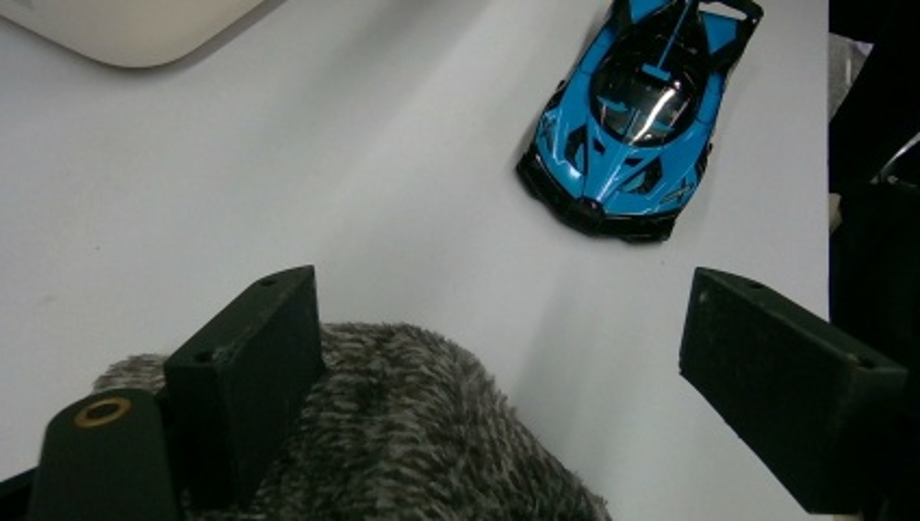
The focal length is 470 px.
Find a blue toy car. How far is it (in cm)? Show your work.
Location: (610, 166)
Edges: (573, 72), (711, 137)
Size in the image = sqrt((711 - 573)^2 + (137 - 72)^2) = 153 px
Physical size: about 6.3 cm
Depth = focal length * physical size / size in the image = 470 * 6.3 / 153 = 19.4 cm
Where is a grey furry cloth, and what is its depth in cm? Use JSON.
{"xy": [411, 448], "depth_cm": 9.1}
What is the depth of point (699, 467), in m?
0.15
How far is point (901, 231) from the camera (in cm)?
29.6
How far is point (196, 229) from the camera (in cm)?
17.2
